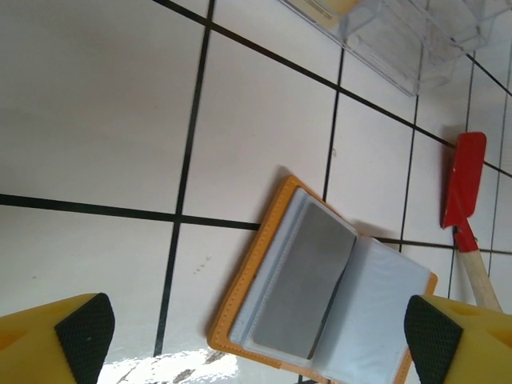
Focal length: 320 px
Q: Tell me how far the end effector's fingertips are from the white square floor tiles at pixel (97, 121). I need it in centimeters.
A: About 10.2 cm straight-line.
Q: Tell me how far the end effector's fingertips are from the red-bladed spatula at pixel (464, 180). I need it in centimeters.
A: About 29.7 cm straight-line.
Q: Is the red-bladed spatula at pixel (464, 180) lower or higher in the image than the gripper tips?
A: The red-bladed spatula at pixel (464, 180) is higher in the image.
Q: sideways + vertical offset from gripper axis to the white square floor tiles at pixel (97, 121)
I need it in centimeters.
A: It's 6.8 cm left and 4.1 cm up in the gripper's frame.
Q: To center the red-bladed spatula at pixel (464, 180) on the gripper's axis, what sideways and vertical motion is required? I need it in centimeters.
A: The sideways and vertical offset from the gripper's axis to the red-bladed spatula at pixel (464, 180) is 20.2 cm right and 5.2 cm down.
